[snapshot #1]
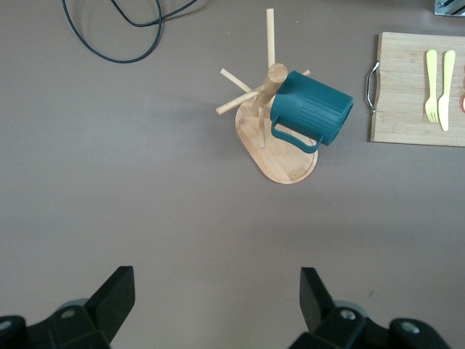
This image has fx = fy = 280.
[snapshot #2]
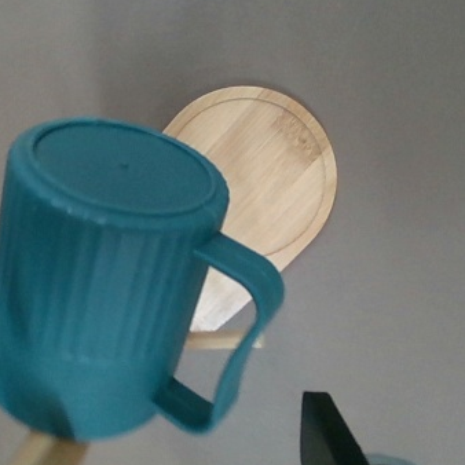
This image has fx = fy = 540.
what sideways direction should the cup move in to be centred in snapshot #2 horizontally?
Right
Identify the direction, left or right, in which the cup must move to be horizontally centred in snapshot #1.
Left
